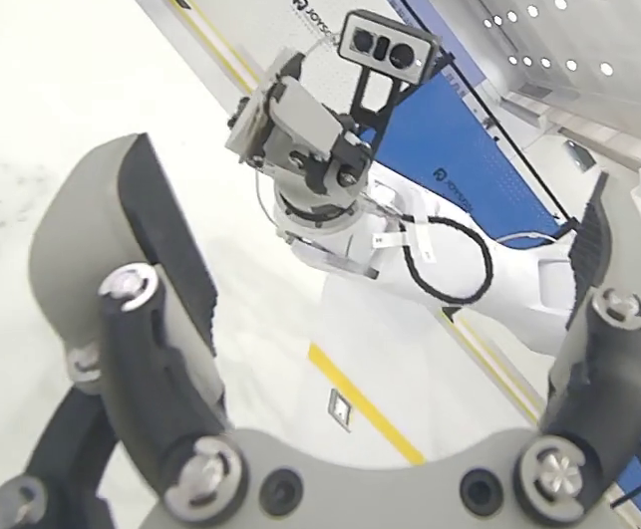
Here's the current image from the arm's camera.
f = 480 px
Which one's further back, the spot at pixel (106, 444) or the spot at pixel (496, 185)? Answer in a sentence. The spot at pixel (496, 185) lies farther out.
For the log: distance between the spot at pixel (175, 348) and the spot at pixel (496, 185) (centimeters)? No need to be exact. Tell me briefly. About 333 cm.
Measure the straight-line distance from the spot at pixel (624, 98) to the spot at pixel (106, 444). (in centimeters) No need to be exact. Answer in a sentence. That's roughly 788 cm.
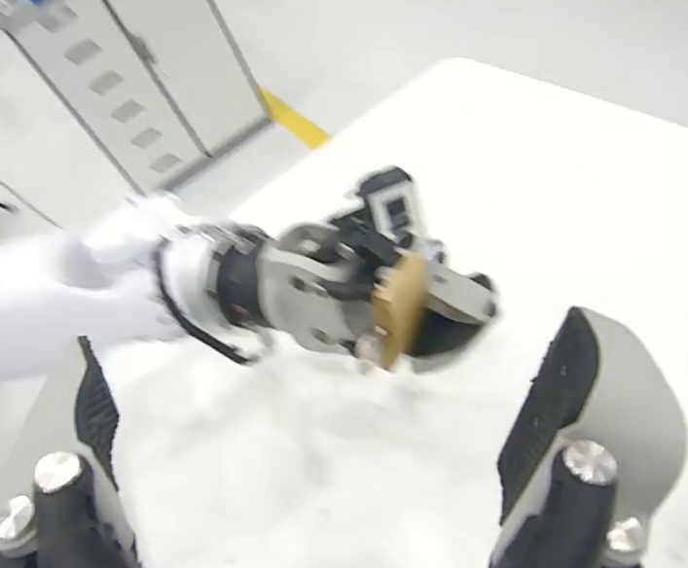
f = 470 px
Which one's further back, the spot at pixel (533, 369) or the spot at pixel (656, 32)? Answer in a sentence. The spot at pixel (656, 32) lies farther out.
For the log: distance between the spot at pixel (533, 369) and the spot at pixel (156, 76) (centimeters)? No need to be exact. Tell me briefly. About 223 cm.
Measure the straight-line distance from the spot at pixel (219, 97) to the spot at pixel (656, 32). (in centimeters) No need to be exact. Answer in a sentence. That's roughly 180 cm.
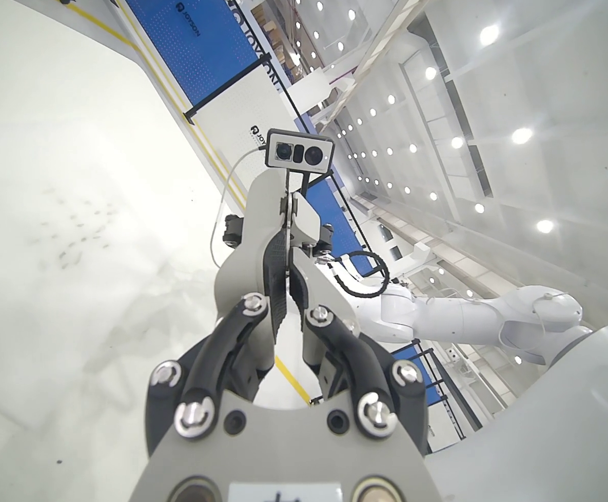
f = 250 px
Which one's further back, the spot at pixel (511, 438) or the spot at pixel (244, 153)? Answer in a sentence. The spot at pixel (244, 153) lies farther out.
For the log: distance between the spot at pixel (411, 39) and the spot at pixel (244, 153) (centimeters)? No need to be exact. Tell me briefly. About 459 cm.
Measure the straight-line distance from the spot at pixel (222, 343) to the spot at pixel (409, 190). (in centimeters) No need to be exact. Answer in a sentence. That's roughly 766 cm.
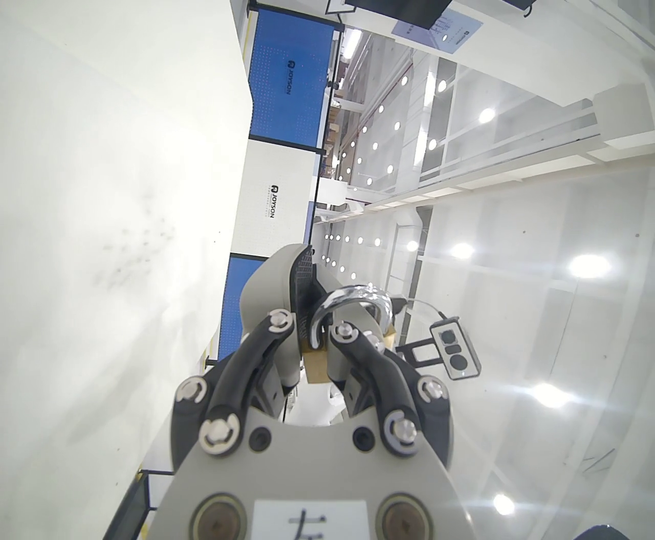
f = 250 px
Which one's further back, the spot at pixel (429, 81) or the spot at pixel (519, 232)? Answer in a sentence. The spot at pixel (429, 81) lies farther out.
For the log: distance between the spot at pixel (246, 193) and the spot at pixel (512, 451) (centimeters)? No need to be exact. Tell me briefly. About 585 cm.
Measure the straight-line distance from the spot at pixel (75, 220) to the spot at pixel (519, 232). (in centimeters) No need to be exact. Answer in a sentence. That's roughly 554 cm.
